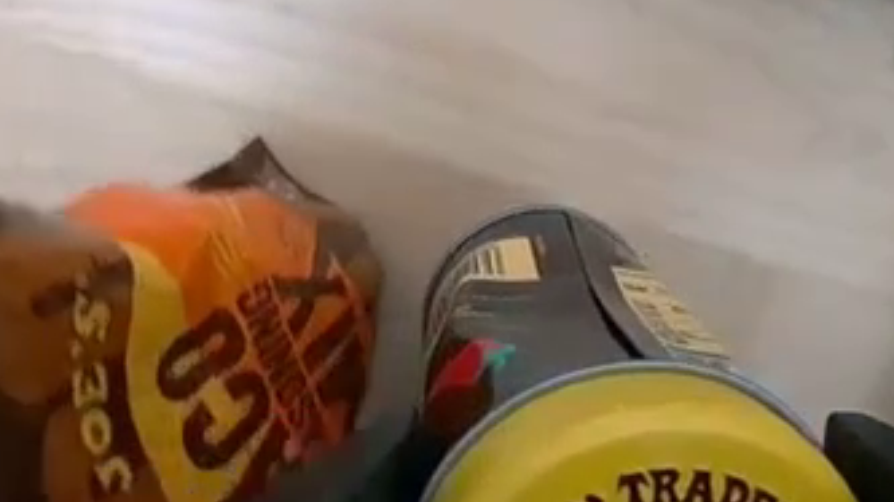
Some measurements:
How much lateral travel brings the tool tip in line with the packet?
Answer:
Left: 0.053 meters
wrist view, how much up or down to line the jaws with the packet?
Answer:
Up: 0.021 meters
